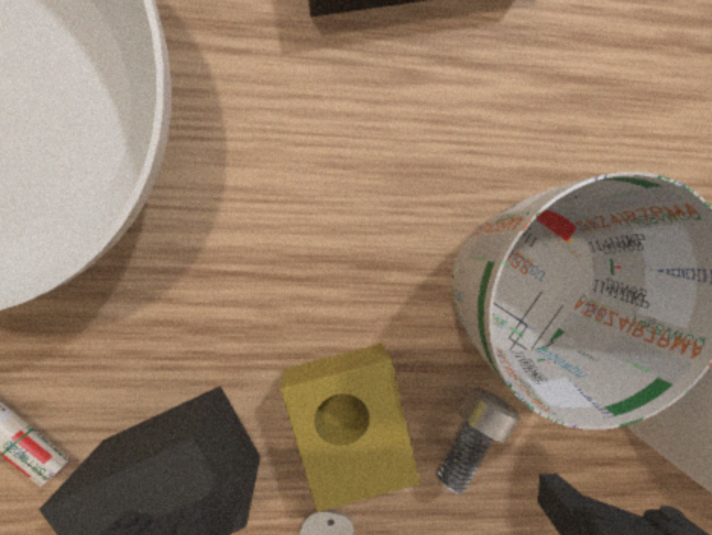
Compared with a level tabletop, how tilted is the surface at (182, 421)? 90 deg
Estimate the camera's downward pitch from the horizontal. 80 deg
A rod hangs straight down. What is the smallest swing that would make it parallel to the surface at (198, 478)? 90 deg
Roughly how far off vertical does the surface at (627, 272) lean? 11 deg
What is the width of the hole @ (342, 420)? 24 mm
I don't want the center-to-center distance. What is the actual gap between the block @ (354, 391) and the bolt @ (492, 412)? 12 mm
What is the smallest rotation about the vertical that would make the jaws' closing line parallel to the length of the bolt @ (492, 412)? 62 deg
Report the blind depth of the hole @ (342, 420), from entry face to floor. 18 mm
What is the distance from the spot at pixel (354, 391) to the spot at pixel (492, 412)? 63 mm
